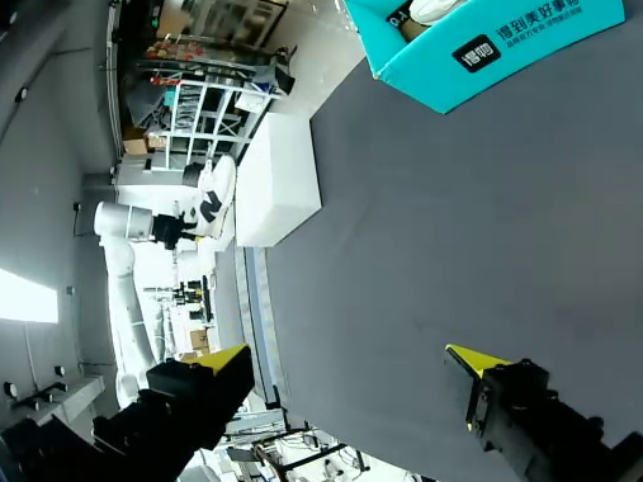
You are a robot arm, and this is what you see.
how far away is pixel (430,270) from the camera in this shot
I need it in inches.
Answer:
16.1 inches
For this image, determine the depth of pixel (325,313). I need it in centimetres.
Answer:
69.1 centimetres
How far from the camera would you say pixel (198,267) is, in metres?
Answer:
3.892 metres
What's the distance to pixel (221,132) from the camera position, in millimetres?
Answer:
4066 millimetres
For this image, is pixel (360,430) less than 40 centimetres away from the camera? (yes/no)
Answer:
no
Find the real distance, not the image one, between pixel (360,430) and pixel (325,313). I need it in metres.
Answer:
0.332 metres
